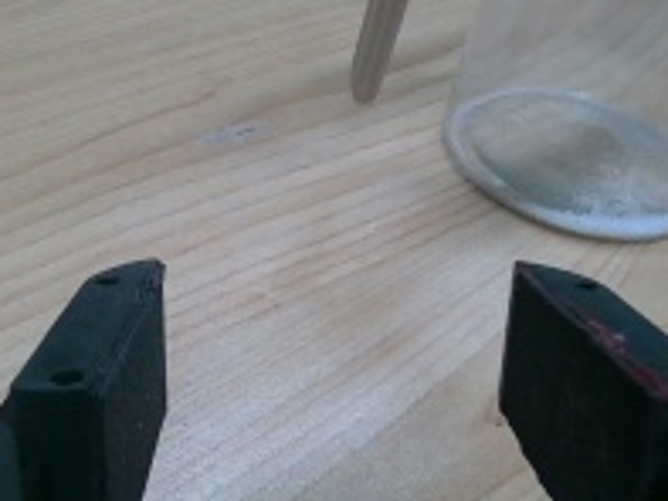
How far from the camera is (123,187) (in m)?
0.19

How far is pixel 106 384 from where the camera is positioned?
6.9 cm

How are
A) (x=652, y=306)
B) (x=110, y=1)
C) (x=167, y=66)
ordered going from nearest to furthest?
(x=652, y=306) < (x=167, y=66) < (x=110, y=1)

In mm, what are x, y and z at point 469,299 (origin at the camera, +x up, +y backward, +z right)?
(-12, -178, 32)

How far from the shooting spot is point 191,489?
5.18 inches

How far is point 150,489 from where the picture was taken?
130 millimetres

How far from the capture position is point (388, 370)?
6.26 inches

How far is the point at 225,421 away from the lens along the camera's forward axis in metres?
0.14

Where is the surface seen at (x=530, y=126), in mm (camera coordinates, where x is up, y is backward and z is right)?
(31, -190, 48)

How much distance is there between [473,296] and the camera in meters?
0.18

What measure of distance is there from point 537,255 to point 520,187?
0.02 metres

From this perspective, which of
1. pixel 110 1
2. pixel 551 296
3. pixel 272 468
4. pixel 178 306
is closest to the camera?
pixel 551 296

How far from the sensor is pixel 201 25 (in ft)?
0.83

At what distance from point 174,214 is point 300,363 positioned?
5.4 cm

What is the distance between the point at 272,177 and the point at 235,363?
6.5 centimetres

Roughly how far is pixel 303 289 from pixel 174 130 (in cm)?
6.9

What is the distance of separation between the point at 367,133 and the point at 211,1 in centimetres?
9.0

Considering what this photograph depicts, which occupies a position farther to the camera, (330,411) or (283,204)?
(283,204)

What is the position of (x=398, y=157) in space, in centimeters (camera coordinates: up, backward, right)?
(2.7, -21.6, 1.8)

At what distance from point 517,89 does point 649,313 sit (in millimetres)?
63

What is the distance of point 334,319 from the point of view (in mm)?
167

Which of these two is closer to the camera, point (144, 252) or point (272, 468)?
point (272, 468)

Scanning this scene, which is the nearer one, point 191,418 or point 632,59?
point 191,418
